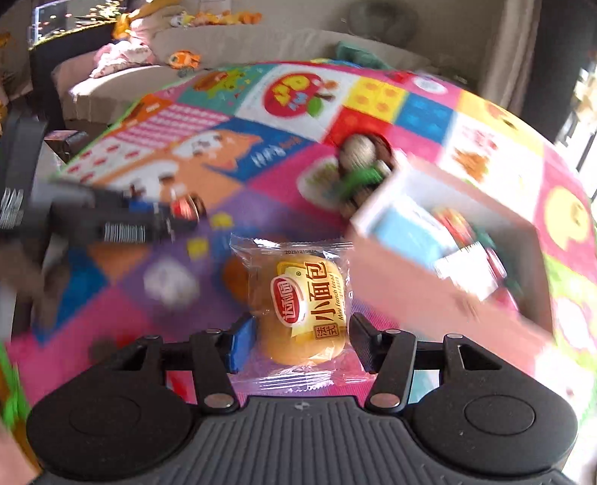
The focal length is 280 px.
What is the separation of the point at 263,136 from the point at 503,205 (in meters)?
0.389

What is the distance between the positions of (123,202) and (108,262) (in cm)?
6.0

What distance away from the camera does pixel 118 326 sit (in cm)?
18.5

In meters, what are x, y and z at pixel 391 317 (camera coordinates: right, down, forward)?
(0.078, 0.062, 0.220)

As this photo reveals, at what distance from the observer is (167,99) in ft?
1.935

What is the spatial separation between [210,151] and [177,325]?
29.0 cm

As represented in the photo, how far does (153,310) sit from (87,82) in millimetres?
1964

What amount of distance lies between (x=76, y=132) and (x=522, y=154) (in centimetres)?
185.0

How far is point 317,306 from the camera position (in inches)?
4.83

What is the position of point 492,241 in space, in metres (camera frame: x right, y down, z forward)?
(0.237, -0.003, 0.285)

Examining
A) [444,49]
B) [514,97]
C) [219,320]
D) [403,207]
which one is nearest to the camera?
[219,320]

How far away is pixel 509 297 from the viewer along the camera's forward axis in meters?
0.198

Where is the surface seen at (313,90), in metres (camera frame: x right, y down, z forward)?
(0.029, -0.302, 0.499)

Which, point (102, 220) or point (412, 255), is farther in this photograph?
point (412, 255)

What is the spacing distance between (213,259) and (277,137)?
29.2 cm

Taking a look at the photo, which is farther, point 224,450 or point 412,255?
point 412,255

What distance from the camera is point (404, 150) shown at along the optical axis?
0.436 meters

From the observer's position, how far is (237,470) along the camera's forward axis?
0.036 m

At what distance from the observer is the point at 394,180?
10.40 inches

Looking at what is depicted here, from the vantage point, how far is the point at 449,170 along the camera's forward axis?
0.412 meters

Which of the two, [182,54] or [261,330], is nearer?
[261,330]

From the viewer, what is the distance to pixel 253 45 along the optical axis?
1.167 meters

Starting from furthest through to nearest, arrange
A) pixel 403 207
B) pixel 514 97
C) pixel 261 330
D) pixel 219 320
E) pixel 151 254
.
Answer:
pixel 514 97 > pixel 403 207 > pixel 151 254 > pixel 219 320 > pixel 261 330
